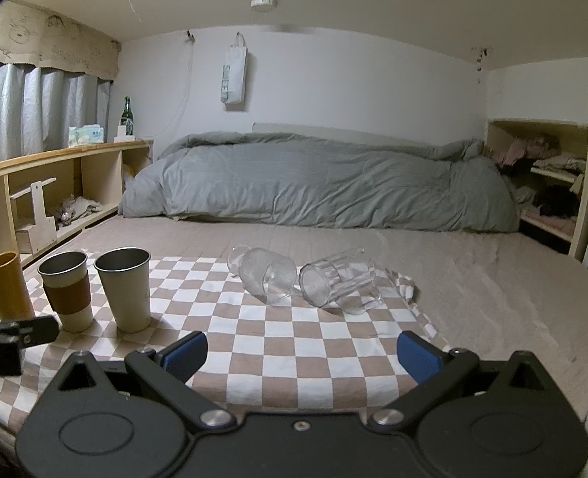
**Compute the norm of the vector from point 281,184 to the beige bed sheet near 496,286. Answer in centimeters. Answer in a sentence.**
That's roughly 87.0 cm.

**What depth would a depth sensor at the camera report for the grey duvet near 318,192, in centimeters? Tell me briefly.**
Depth: 118.9 cm.

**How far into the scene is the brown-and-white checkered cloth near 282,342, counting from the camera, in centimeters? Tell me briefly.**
Around 37.3 cm.

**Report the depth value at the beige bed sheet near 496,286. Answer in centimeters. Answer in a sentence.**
The beige bed sheet near 496,286 sits about 68.8 cm away.

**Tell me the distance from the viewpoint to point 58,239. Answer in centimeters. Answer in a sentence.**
Point 58,239 sits about 73.6 cm away.

